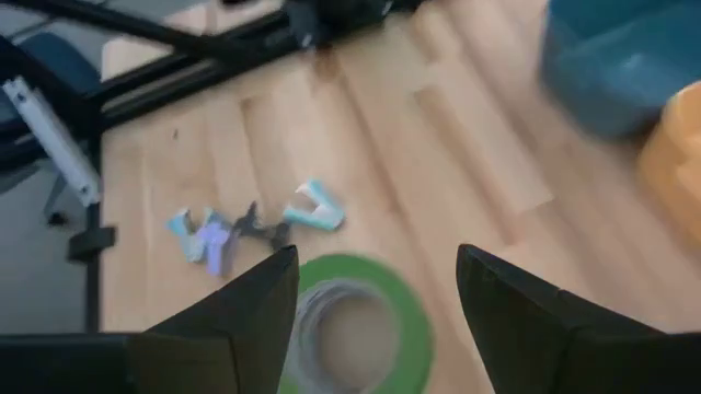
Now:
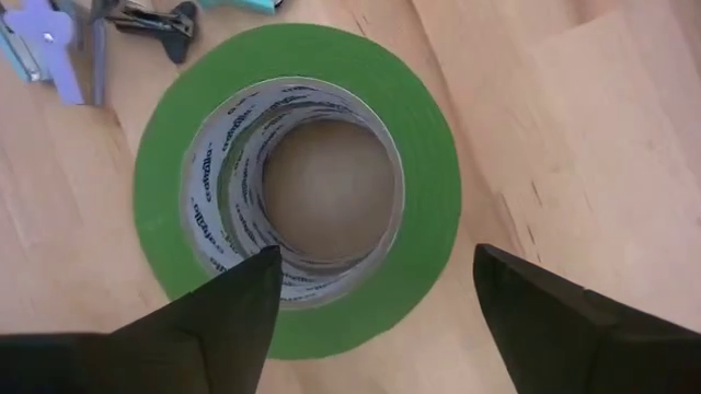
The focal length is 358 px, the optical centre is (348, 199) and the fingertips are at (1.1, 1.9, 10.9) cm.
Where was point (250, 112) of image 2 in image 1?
[320, 294]
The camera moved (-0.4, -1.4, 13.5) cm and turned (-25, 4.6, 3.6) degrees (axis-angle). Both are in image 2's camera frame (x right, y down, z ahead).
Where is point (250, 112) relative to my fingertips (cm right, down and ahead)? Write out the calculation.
Same point in image 1: (320, 294)
Lens distortion: small
Without the rotation = (320, 294) rotated by (25, -4.6, -3.6) degrees = (292, 138)
Parallax in x = 292 - 250 = 42 px
Pixels from centre = 292 - 348 = -56 px
Depth = (focal length * move right - pixels from centre * move ahead) / parallax = (358 * (-0.4) - (-56) * 13.5) / 42 = (-143.2 - (-756)) / 42 = 612.8 / 42 = 14.6 cm
Right of the camera = (x - centre x) * depth / focal length = (250 - 348) * 14.6 / 358 = -4.0 cm
Down from the camera = (y - centre y) * depth / focal length = (112 - 199) * 14.6 / 358 = -3.5 cm
Offset = (right, down, depth) - fingertips = (-4.0, -3.5, 14.6) - (1.1, 1.9, 10.9) = (-5.1, -5.4, 3.7) cm
Between the fingers? no
